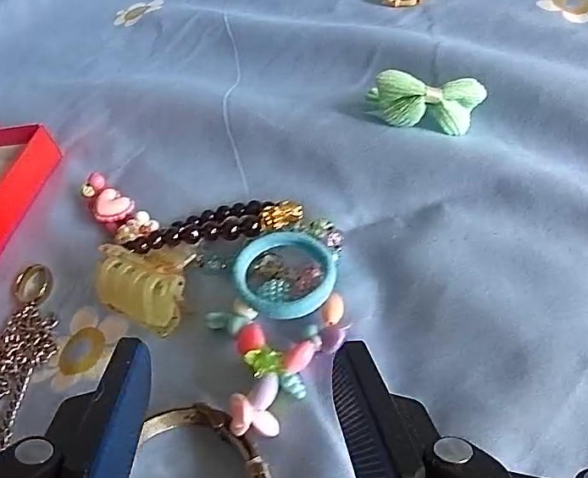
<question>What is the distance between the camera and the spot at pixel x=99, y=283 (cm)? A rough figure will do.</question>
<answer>20 centimeters</answer>
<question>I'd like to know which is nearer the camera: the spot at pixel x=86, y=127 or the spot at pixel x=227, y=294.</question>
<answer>the spot at pixel x=227, y=294</answer>
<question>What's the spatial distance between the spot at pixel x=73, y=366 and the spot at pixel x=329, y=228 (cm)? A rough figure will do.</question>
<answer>12 centimeters</answer>
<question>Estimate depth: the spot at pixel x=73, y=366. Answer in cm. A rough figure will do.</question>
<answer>21 centimeters</answer>
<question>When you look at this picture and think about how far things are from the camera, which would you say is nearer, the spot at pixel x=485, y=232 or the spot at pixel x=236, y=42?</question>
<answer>the spot at pixel x=485, y=232</answer>
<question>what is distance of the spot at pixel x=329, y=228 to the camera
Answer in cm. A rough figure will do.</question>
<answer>21 centimeters</answer>
